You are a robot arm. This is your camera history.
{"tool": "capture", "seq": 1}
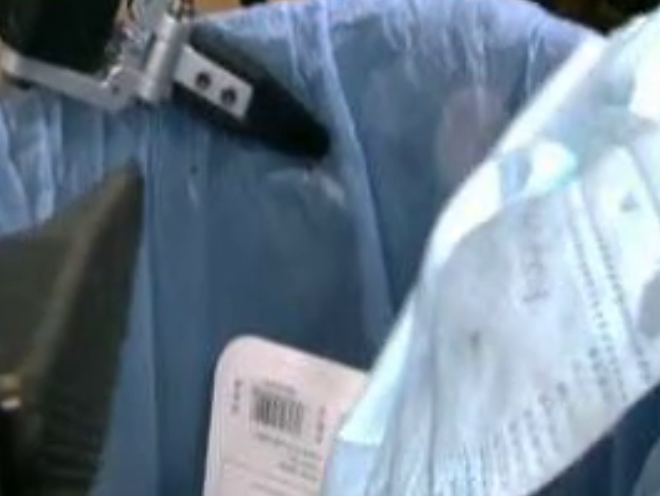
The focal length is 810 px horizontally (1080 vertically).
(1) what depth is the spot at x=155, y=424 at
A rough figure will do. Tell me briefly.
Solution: Somewhere near 32 cm.
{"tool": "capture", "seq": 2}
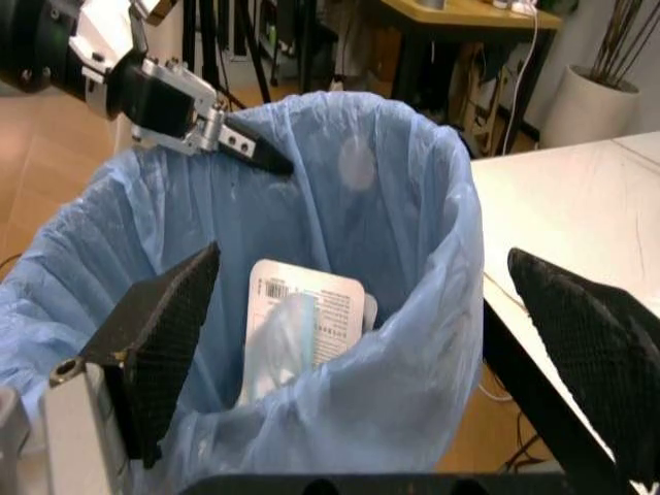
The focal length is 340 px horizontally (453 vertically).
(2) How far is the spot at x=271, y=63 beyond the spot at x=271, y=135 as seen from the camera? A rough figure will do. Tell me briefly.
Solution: I'd say 232 cm.
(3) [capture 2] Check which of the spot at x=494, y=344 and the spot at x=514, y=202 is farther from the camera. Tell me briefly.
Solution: The spot at x=514, y=202, by depth.
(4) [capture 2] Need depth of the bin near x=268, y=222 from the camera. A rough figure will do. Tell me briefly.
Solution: It's roughly 29 cm from the lens.
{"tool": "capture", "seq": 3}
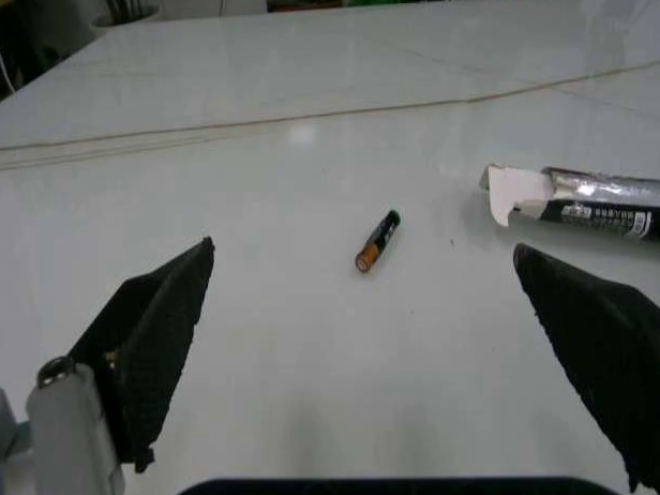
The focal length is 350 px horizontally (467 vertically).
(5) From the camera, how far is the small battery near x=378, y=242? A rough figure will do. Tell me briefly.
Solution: That's 20 cm.
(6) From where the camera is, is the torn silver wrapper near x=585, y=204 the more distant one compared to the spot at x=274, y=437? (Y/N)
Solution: Y
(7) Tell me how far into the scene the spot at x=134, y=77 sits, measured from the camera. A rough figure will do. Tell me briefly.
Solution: 43 cm or so.
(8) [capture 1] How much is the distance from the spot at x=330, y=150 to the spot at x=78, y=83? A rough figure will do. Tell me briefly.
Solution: About 9 cm.
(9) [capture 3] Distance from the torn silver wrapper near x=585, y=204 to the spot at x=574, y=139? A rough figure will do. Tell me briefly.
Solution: ~10 cm
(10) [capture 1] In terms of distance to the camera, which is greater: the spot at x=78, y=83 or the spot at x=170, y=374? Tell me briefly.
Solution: The farther one is the spot at x=170, y=374.
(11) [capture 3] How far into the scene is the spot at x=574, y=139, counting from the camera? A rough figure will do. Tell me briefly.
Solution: It's 27 cm away.
